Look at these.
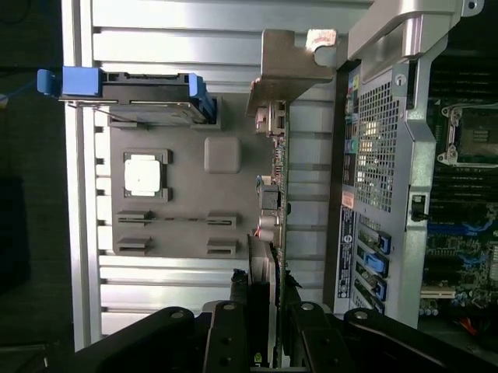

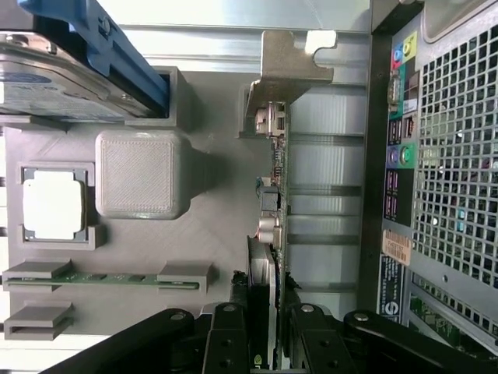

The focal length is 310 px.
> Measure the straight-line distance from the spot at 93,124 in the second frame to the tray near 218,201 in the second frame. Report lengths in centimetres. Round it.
11cm
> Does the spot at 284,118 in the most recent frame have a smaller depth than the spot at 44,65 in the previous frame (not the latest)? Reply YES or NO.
YES
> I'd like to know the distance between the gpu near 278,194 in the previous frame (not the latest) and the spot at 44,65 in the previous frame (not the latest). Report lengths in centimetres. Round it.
144cm
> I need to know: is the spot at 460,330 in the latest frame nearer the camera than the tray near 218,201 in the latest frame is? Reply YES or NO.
YES
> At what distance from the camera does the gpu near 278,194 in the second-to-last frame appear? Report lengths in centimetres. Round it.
14cm
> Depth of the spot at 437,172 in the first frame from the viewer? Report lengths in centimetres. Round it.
37cm
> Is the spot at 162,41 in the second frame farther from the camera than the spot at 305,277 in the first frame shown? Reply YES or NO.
NO
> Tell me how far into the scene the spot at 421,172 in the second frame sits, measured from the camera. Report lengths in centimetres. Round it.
18cm
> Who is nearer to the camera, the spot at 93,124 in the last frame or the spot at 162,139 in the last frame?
The spot at 162,139 in the last frame
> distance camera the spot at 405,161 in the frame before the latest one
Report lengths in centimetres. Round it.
23cm
